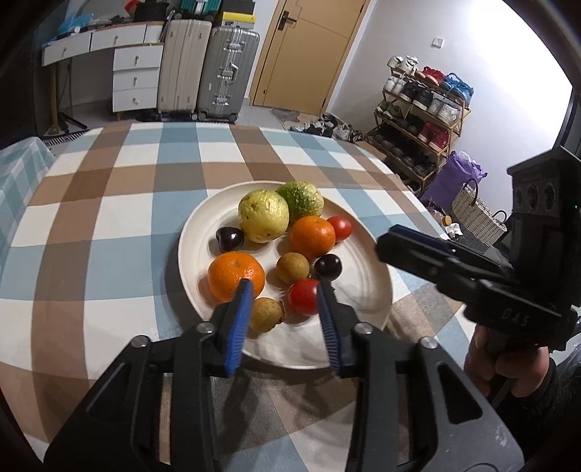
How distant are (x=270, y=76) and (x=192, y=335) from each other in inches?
109.38

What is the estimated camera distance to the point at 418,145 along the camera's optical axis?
62.46 inches

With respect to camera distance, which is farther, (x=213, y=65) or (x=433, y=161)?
(x=433, y=161)

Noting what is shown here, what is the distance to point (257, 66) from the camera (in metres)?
2.032

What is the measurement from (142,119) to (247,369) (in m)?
1.900

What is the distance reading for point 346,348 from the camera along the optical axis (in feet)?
0.225

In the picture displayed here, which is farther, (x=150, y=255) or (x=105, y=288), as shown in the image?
(x=150, y=255)

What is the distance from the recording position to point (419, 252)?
0.487 ft

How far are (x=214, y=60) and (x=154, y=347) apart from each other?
1768 millimetres

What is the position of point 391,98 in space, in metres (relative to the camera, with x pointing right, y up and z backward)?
(1.007, 1.214, -1.665)

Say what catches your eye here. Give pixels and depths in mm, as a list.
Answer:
- cream plate (189, 232): 196 mm
- yellow guava (263, 216): 206 mm
- checked tablecloth (109, 218): 200 mm
- red cherry tomato (304, 296): 181 mm
- brown longan (265, 314): 156 mm
- green guava (301, 198): 247 mm

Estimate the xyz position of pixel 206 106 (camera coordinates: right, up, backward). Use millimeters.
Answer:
(-606, 944, -1486)

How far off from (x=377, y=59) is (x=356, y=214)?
2732mm

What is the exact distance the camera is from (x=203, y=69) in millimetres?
1271

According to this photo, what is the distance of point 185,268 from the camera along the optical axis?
17.2cm

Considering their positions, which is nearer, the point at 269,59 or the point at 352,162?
the point at 352,162

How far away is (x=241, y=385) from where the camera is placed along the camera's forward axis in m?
0.140

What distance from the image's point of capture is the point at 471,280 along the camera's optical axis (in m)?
0.117
